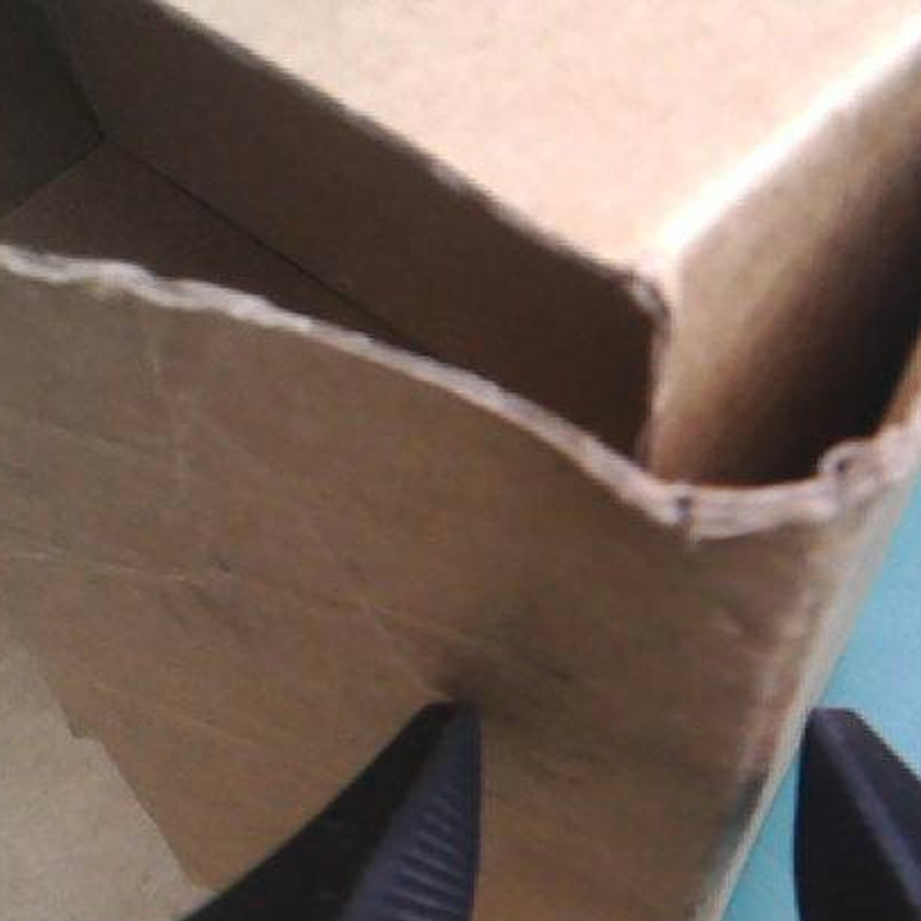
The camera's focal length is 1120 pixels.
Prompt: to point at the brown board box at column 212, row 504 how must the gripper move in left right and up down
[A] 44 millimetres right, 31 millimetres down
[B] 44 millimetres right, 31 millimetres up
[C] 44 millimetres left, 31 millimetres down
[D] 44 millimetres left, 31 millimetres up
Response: D

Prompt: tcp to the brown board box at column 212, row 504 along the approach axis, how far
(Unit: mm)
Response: 5 millimetres.

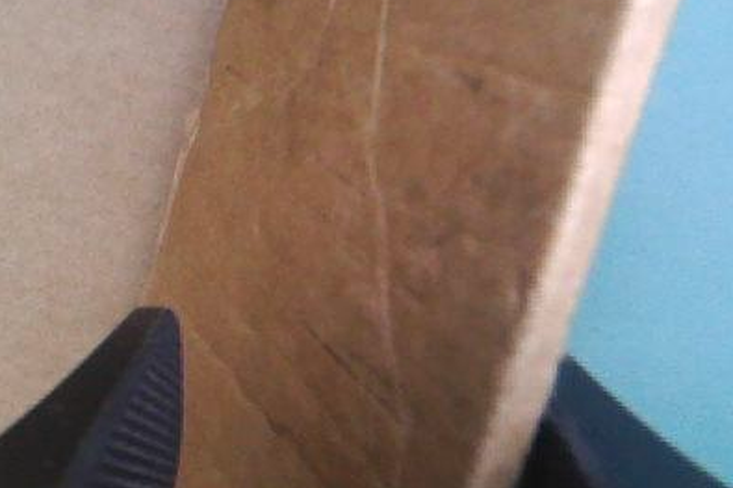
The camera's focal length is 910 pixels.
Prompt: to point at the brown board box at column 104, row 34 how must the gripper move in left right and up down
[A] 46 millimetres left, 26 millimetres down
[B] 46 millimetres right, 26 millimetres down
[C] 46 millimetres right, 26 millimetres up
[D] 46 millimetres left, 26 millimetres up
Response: D

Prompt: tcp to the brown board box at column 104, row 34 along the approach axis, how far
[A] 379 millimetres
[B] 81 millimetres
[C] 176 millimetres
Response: B

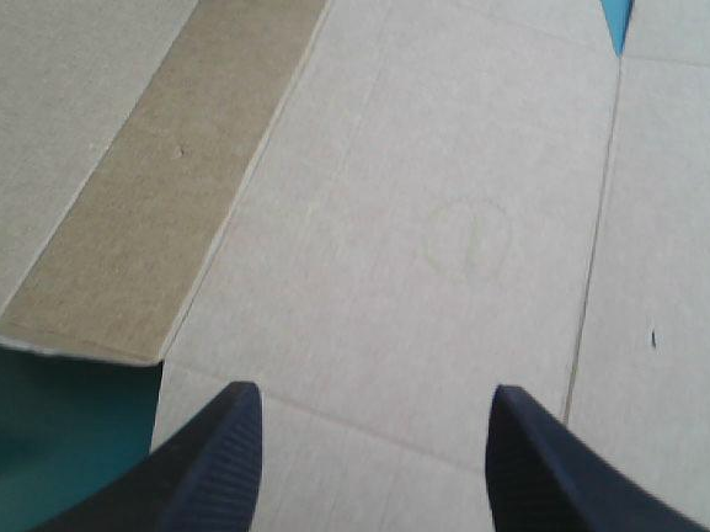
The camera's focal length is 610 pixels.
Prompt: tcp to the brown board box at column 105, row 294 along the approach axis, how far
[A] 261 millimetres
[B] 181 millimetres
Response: B

